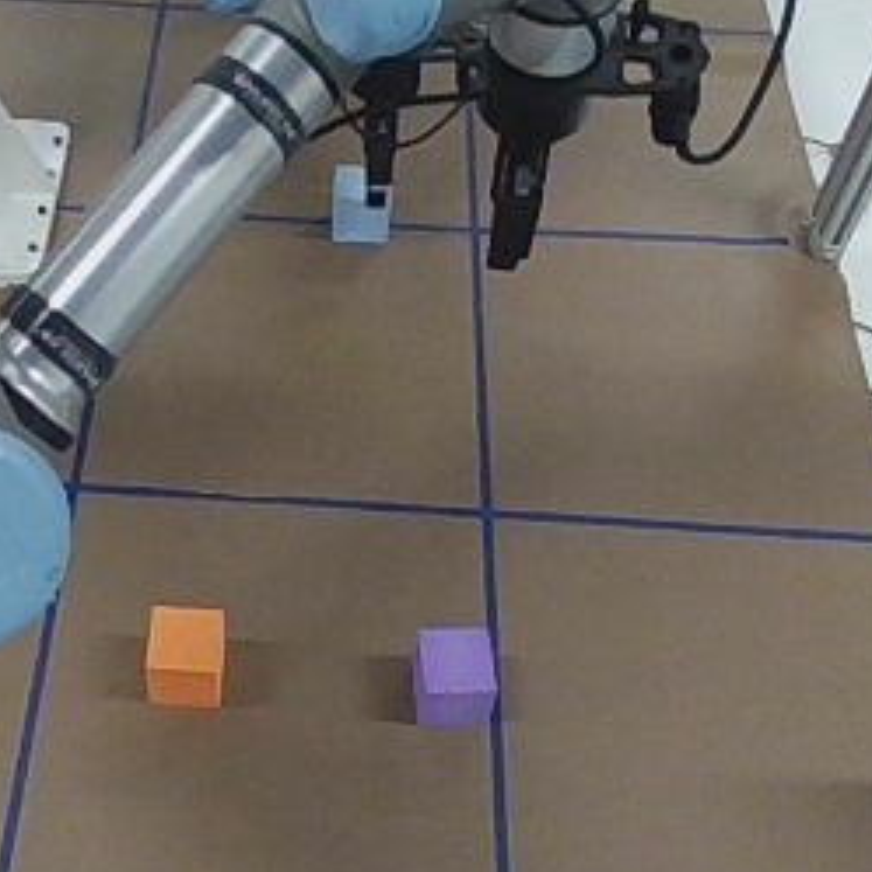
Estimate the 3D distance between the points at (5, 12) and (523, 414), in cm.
90.9
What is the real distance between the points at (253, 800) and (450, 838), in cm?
16.2
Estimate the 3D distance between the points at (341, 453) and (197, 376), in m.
0.174
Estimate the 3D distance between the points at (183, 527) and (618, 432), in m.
0.446
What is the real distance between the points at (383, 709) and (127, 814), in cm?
23.5
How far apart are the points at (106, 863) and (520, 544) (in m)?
0.483
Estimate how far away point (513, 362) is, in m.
1.348
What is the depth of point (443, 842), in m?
1.044
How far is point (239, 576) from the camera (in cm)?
118.9
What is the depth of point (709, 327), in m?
1.371
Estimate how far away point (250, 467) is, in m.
1.263
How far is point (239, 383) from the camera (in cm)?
132.6
